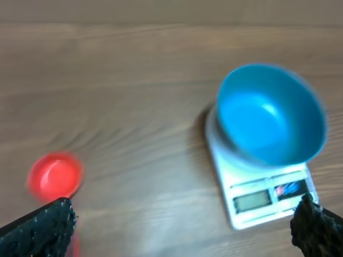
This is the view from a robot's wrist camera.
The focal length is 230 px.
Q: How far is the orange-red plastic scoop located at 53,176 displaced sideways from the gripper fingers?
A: 18.6 centimetres left
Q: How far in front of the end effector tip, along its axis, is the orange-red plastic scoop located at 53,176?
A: 18.6 centimetres
